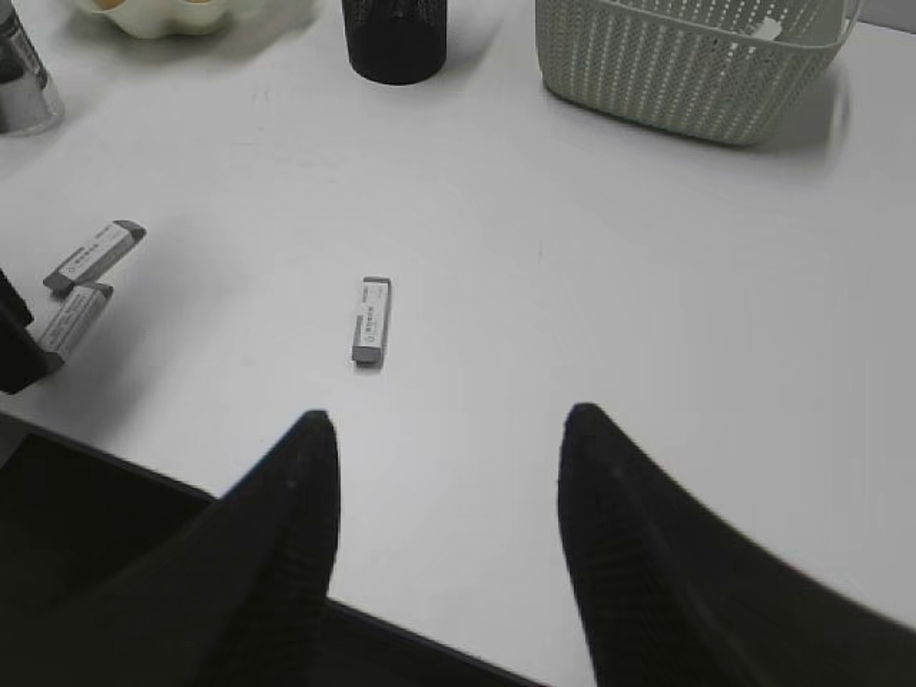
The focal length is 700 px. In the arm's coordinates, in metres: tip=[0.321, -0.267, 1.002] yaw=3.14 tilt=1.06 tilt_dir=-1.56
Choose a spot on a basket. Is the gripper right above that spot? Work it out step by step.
Basket: at (676, 65)
Spot straight below the gripper: (462, 679)
Error right in the image ≈ 0.140 m
Error up in the image ≈ 0.331 m
Image right, in the arm's axes = (cos(yaw), sin(yaw)) = (cos(3.14), sin(3.14)) = (-1.000, 0.002)
Image up, in the arm's axes = (-sin(yaw), cos(yaw)) = (-0.002, -1.000)
Move = error right × image right + error up × image up = 0.140 × (-1.000, 0.002) + 0.331 × (-0.002, -1.000) = (-0.141, -0.331) m
New position = tip + move = (0.321, -0.267) + (-0.141, -0.331) = (0.180, -0.598) m
Distance to move = √((-0.141)² + (-0.331)²) = 0.360 m
Lined up (within 0.02 m)? 0.360 ≥ 0.02, so no
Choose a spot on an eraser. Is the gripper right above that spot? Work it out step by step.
Eraser: at (100, 254)
Spot straight below the gripper: (462, 679)
Error right in the image ≈ -0.198 m
Error up in the image ≈ 0.217 m
Image right, in the arm's axes = (cos(yaw), sin(yaw)) = (cos(3.14), sin(3.14)) = (-1.000, 0.002)
Image up, in the arm's axes = (-sin(yaw), cos(yaw)) = (-0.002, -1.000)
Move = error right × image right + error up × image up = -0.198 × (-1.000, 0.002) + 0.217 × (-0.002, -1.000) = (0.198, -0.217) m
New position = tip + move = (0.321, -0.267) + (0.198, -0.217) = (0.519, -0.484) m
Distance to move = √(0.198² + (-0.217)²) = 0.294 m
Lined up (within 0.02 m)? 0.294 ≥ 0.02, so no
